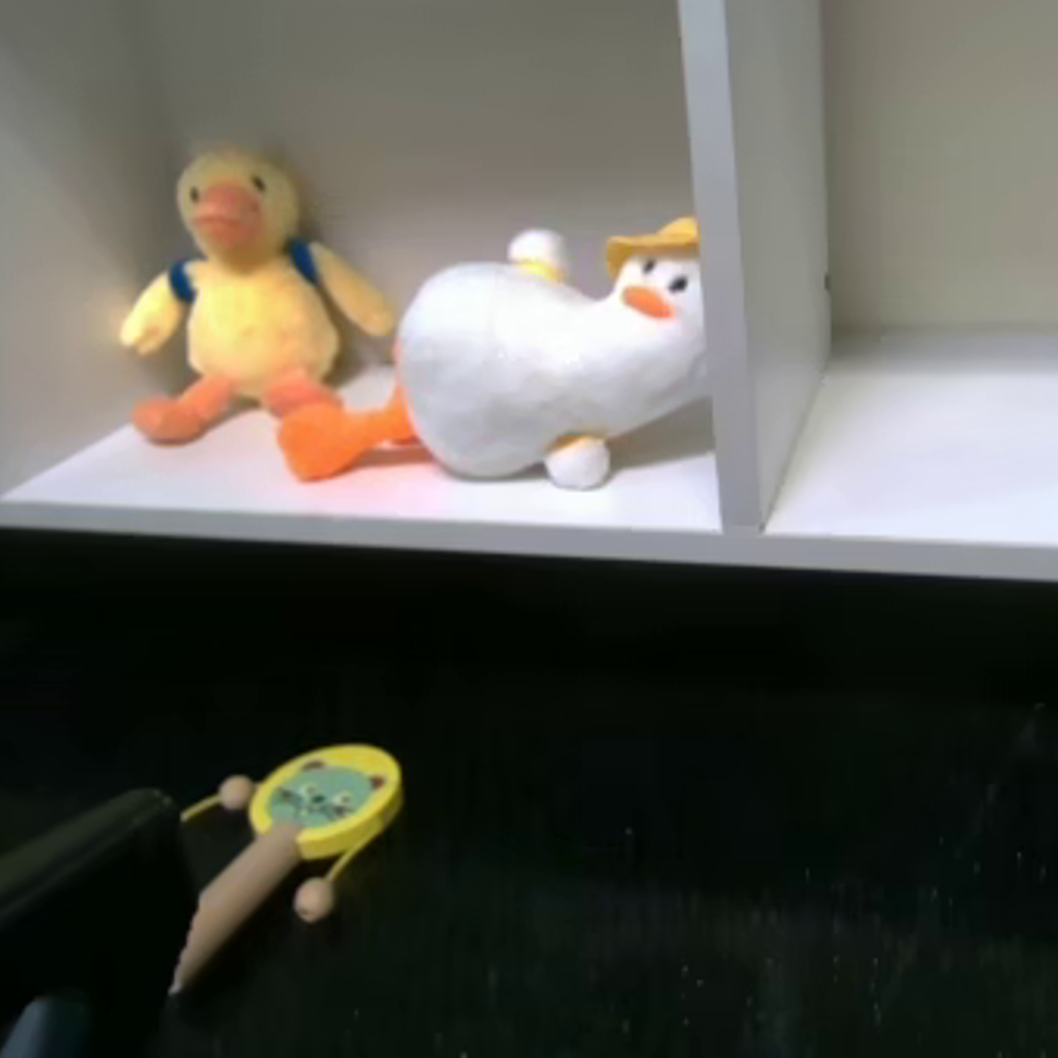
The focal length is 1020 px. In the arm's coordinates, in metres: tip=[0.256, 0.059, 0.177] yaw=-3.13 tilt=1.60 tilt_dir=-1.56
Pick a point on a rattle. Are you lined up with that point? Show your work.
Rattle: pixel (325, 798)
Spot straight below the gripper: below the picture
Gap right in the picture: about -0.139 m
Gap up in the picture: about 0.184 m
Picture right, in the arm's axes = (cos(yaw), sin(yaw)) = (cos(-3.13), sin(-3.13)) = (-1.000, -0.012)
Picture up, in the arm's axes = (-sin(yaw), cos(yaw)) = (0.012, -1.000)
Move = gap right * picture right + gap up * picture up = -0.139 * (-1.000, -0.012) + 0.184 * (0.012, -1.000) = (0.141, -0.182) m
New position = tip + move = (0.256, 0.059) + (0.141, -0.182) = (0.397, -0.123) m
Distance to move = sqrt(0.141^2 + (-0.182)^2) = 0.230 m
Lined up (within 0.02 m)? 0.230 >= 0.02, so no
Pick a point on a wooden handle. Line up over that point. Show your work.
Wooden handle: pixel (269, 857)
Spot straight below the gripper: below the picture
Gap right in the picture: about -0.147 m
Gap up in the picture: about 0.156 m
Picture right, in the arm's axes = (cos(yaw), sin(yaw)) = (cos(-3.13), sin(-3.13)) = (-1.000, -0.012)
Picture up, in the arm's axes = (-sin(yaw), cos(yaw)) = (0.012, -1.000)
Move = gap right * picture right + gap up * picture up = -0.147 * (-1.000, -0.012) + 0.156 * (0.012, -1.000) = (0.149, -0.154) m
New position = tip + move = (0.256, 0.059) + (0.149, -0.154) = (0.405, -0.095) m
Distance to move = sqrt(0.149^2 + (-0.154)^2) = 0.214 m
Lined up before the move (within 0.02 m)? 0.214 >= 0.02, so no
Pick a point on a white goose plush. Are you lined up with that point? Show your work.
White goose plush: pixel (546, 368)
Spot straight below the gripper: below the picture
Gap right in the picture: about -0.052 m
Gap up in the picture: about 0.252 m
Picture right, in the arm's axes = (cos(yaw), sin(yaw)) = (cos(-3.13), sin(-3.13)) = (-1.000, -0.012)
Picture up, in the arm's axes = (-sin(yaw), cos(yaw)) = (0.012, -1.000)
Move = gap right * picture right + gap up * picture up = -0.052 * (-1.000, -0.012) + 0.252 * (0.012, -1.000) = (0.055, -0.251) m
New position = tip + move = (0.256, 0.059) + (0.055, -0.251) = (0.311, -0.192) m
Distance to move = sqrt(0.055^2 + (-0.251)^2) = 0.257 m
Lined up (within 0.02 m)? 0.257 >= 0.02, so no
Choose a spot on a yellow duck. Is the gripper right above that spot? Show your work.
Yellow duck: pixel (250, 290)
Spot straight below the gripper: below the picture
Gap right in the picture: about -0.198 m
Gap up in the picture: about 0.364 m
Picture right, in the arm's axes = (cos(yaw), sin(yaw)) = (cos(-3.13), sin(-3.13)) = (-1.000, -0.012)
Picture up, in the arm's axes = (-sin(yaw), cos(yaw)) = (0.012, -1.000)
Move = gap right * picture right + gap up * picture up = -0.198 * (-1.000, -0.012) + 0.364 * (0.012, -1.000) = (0.202, -0.362) m
New position = tip + move = (0.256, 0.059) + (0.202, -0.362) = (0.458, -0.303) m
Distance to move = sqrt(0.202^2 + (-0.362)^2) = 0.415 m
Lined up (within 0.02 m)? 0.415 >= 0.02, so no
